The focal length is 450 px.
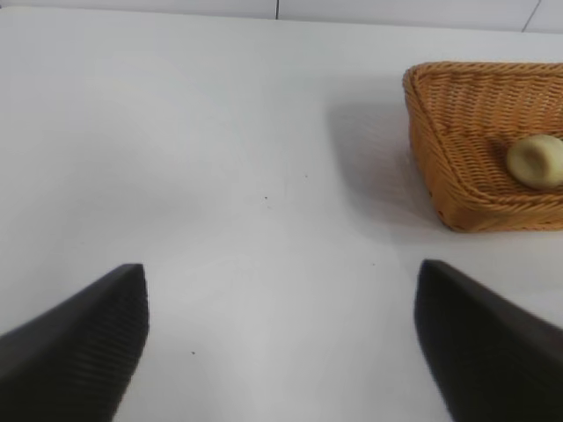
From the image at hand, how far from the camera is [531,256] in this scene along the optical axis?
0.44 m

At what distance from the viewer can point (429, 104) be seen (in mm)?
507

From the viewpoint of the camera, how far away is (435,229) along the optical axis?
0.45 meters

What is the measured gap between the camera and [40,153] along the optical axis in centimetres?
46.9

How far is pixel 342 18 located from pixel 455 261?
1.434 ft

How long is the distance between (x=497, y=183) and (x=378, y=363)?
242 mm

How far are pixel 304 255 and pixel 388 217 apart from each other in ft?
0.32

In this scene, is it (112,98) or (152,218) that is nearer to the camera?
(152,218)

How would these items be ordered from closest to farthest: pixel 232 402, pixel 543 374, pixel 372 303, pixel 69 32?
1. pixel 543 374
2. pixel 232 402
3. pixel 372 303
4. pixel 69 32

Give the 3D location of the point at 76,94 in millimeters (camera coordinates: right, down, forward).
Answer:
(-245, -122, 532)

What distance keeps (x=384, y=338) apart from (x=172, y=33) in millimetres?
488

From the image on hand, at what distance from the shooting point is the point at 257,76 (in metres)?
0.59

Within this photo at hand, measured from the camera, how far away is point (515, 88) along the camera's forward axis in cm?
50.3

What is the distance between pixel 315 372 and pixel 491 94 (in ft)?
1.18

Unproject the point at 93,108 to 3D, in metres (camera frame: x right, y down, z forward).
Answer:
(-0.219, -0.103, 0.519)

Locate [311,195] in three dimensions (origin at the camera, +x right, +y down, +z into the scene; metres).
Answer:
(0.026, -0.004, 0.465)

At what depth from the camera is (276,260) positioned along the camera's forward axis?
0.41 metres

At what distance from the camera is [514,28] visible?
72.5 cm

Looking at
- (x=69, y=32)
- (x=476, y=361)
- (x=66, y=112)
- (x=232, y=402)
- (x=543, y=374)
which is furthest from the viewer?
(x=69, y=32)

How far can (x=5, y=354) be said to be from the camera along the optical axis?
0.07m

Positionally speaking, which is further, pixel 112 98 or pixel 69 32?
pixel 69 32

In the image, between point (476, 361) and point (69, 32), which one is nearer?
point (476, 361)

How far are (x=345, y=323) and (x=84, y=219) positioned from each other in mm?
254
